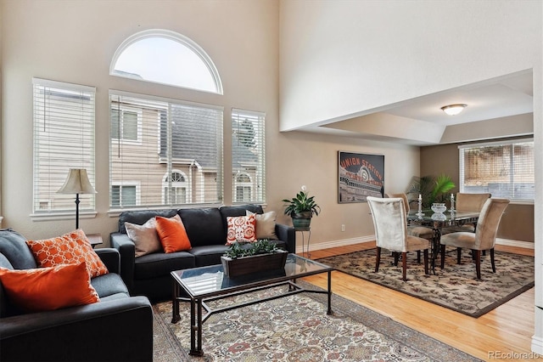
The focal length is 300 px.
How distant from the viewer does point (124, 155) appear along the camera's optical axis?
3.68m

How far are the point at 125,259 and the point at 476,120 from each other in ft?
21.3

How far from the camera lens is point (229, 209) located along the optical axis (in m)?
4.13

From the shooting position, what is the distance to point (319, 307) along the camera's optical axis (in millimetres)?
2871

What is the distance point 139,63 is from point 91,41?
1.86ft

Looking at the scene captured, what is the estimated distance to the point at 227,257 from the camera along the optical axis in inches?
95.7

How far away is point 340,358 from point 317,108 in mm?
3098

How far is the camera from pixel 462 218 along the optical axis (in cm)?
400

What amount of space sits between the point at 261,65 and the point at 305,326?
3890 millimetres

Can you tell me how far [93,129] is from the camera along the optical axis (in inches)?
137

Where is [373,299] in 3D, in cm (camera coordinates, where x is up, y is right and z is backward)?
(-123, 106, -309)

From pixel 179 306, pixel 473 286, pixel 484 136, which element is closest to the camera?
pixel 179 306

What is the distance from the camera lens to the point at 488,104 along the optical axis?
4680 millimetres

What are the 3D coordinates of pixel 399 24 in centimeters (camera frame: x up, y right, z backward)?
(164, 134, -311)

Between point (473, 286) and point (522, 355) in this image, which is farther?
point (473, 286)

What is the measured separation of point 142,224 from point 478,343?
3.39m

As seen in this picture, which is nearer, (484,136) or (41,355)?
(41,355)

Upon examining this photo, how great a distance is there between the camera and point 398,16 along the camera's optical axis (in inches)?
122

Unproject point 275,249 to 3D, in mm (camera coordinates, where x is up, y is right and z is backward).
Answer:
(-607, 34, -2633)

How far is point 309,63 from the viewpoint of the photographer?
436 cm

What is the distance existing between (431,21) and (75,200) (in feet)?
13.8

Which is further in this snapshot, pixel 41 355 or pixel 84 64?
pixel 84 64

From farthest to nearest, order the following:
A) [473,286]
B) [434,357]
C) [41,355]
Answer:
1. [473,286]
2. [434,357]
3. [41,355]
